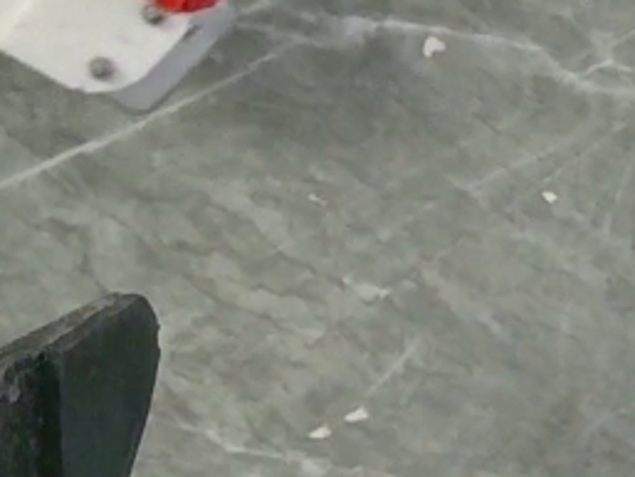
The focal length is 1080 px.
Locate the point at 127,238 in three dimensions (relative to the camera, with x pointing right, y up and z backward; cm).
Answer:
(-6.4, 0.0, -38.8)

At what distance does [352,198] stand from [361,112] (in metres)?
0.04

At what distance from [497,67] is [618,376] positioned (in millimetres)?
134

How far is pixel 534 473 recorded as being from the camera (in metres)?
0.40

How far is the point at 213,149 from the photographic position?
1.319ft

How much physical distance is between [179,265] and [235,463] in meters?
0.07

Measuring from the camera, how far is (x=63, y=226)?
0.39m

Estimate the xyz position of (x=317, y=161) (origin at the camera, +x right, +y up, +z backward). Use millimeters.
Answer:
(1, 29, -409)

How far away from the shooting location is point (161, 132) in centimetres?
40.0

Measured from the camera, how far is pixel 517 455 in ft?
1.31

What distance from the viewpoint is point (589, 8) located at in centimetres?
45.0

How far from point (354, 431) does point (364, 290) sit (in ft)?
0.17

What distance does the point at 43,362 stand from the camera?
121 millimetres

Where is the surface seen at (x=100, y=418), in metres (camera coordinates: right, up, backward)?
(-0.025, -0.022, -0.136)

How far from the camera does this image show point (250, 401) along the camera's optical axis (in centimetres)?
38.5

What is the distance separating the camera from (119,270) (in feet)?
1.27
